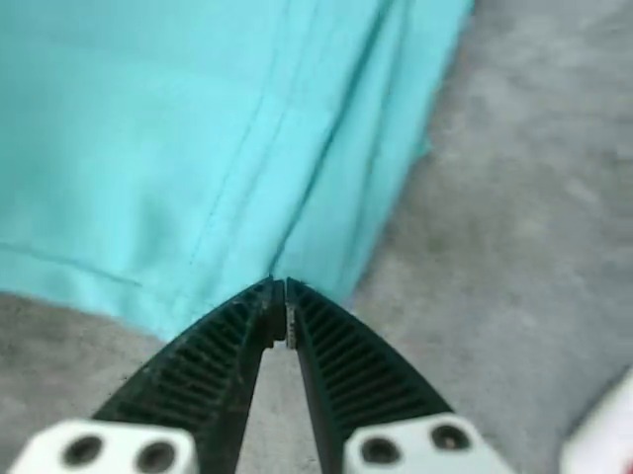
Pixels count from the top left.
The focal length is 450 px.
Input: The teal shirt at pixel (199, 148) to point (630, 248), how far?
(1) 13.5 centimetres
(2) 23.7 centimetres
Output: 1
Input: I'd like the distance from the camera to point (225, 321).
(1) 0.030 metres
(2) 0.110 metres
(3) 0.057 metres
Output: 2
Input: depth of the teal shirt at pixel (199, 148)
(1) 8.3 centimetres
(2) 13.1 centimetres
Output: 2
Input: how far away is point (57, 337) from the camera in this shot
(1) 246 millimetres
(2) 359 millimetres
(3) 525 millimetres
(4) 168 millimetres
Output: 4
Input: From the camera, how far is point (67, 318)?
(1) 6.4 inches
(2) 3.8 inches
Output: 1
